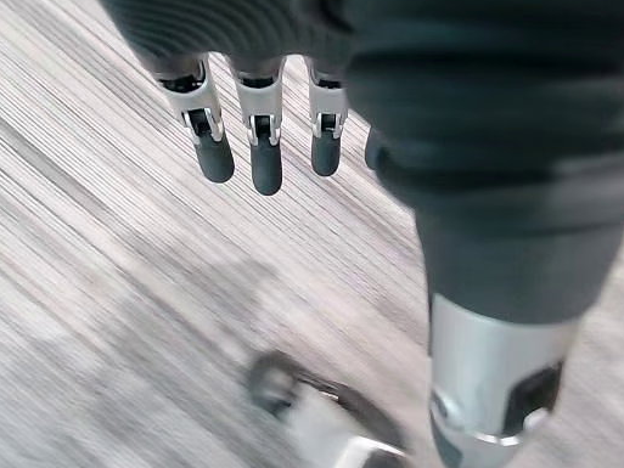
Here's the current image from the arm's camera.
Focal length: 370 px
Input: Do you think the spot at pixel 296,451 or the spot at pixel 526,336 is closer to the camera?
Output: The spot at pixel 526,336.
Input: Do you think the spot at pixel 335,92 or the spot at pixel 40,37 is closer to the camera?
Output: The spot at pixel 335,92.
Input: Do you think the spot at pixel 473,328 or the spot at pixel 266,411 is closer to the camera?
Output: The spot at pixel 473,328.
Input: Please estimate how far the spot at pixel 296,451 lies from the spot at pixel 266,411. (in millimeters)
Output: 47 mm.
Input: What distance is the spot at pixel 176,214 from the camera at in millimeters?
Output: 406 mm.
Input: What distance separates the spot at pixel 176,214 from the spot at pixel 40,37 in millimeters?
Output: 255 mm.
